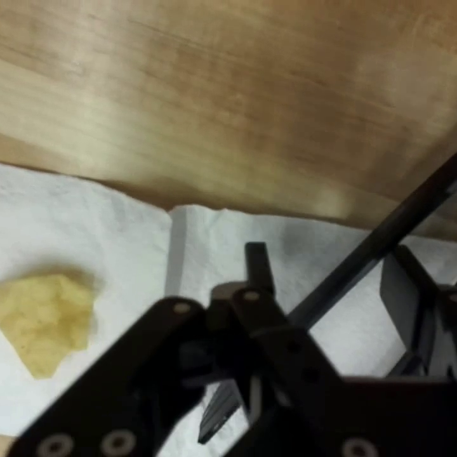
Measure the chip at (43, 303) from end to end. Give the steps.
True size ≈ 4.1 cm
Opposite edges: (20, 276), (83, 350)
Apparent size = √((83 - 20)² + (350 - 276)²) = 97 px
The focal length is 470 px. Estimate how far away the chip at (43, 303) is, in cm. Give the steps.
Distance = focal length × true size / apparent size = 470 × 4.1 / 97 = 19.9 cm
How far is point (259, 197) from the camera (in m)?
0.175
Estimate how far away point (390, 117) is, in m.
0.159
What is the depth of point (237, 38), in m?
0.153
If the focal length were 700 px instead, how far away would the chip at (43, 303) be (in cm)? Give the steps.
Distance = focal length × true size / apparent size = 700 × 4.1 / 97 = 29.6 cm
